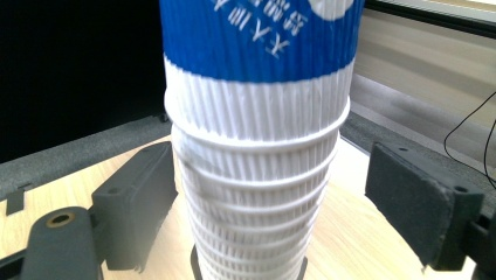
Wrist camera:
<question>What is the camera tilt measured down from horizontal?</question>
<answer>42°</answer>
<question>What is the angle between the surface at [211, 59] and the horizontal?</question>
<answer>82°</answer>
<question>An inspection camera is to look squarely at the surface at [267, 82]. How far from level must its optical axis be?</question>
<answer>7°</answer>
